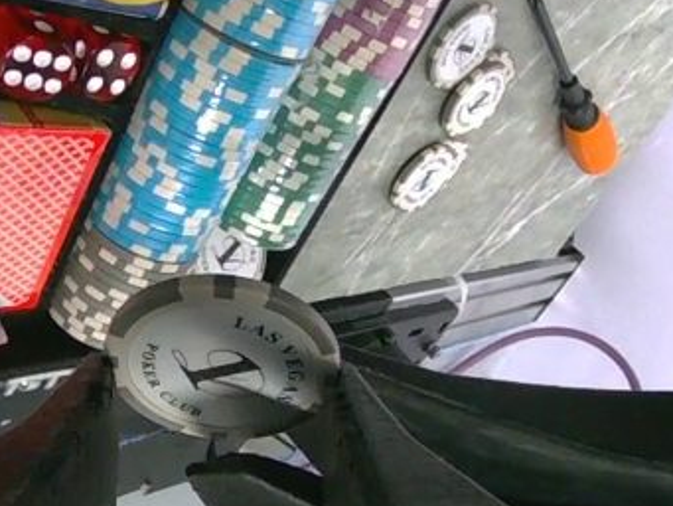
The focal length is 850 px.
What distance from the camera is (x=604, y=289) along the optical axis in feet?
2.335

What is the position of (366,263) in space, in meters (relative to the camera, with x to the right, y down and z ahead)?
(0.015, 0.006, 0.460)

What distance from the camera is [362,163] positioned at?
15.20 inches

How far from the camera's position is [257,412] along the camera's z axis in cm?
15.2

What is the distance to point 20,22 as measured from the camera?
0.188m

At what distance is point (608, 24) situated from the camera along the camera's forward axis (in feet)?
1.506

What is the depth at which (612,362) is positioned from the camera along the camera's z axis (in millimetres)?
716

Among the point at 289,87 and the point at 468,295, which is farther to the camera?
the point at 468,295

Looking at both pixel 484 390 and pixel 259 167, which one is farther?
pixel 259 167

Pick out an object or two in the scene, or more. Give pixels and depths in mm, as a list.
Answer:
- orange-handled screwdriver [575, 123]: 479 mm
- red card deck [22, 180]: 216 mm

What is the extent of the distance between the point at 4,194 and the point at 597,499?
0.159 meters

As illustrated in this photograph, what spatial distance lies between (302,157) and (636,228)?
0.491m

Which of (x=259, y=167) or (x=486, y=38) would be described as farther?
(x=486, y=38)

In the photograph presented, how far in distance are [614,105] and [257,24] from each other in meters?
0.385

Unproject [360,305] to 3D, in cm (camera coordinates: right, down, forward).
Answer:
(1.2, 3.0, 48.5)

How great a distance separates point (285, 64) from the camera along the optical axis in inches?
8.82

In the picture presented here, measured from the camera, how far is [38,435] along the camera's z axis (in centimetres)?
10.1

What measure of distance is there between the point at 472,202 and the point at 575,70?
9.0cm
